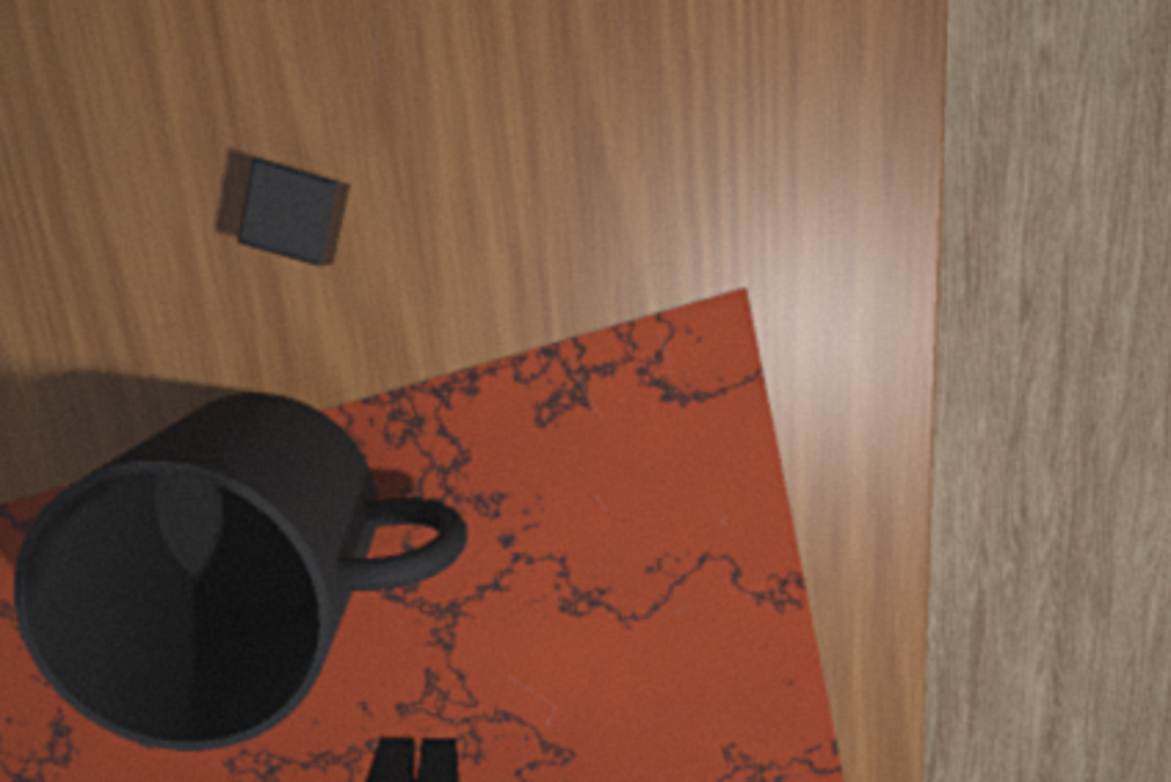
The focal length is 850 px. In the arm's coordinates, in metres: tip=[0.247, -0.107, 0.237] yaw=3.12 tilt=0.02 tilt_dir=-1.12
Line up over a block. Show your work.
Block: at (294, 214)
Spot straight below the gripper: (465, 450)
Offset right in the picture ≈ -0.054 m
Offset up in the picture ≈ 0.084 m
Picture right, in the arm's axes = (cos(yaw), sin(yaw)) = (cos(3.12), sin(3.12)) = (-1.000, 0.022)
Picture up, in the arm's axes = (-sin(yaw), cos(yaw)) = (-0.022, -1.000)
Move = offset right · picture right + offset up · picture up = -0.054 · (-1.000, 0.022) + 0.084 · (-0.022, -1.000) = (0.052, -0.085) m
Goal = tip + move = (0.247, -0.107) + (0.052, -0.085) = (0.299, -0.192) m
Distance to move = √(0.052² + (-0.085)²) = 0.100 m
Lined up before moving (within 0.02 m)? 0.100 ≥ 0.02, so no
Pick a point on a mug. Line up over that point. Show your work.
Mug: at (208, 573)
Spot straight below the gripper: (465, 450)
Offset right in the picture ≈ -0.100 m
Offset up in the picture ≈ -0.049 m
Picture right, in the arm's axes = (cos(yaw), sin(yaw)) = (cos(3.12), sin(3.12)) = (-1.000, 0.022)
Picture up, in the arm's axes = (-sin(yaw), cos(yaw)) = (-0.022, -1.000)
Move = offset right · picture right + offset up · picture up = -0.100 · (-1.000, 0.022) + (-0.049) · (-0.022, -1.000) = (0.101, 0.047) m
Goal = tip + move = (0.247, -0.107) + (0.101, 0.047) = (0.348, -0.060) m
Distance to move = √(0.101² + 0.047²) = 0.111 m
Lined up before moving (within 0.02 m)? 0.111 ≥ 0.02, so no
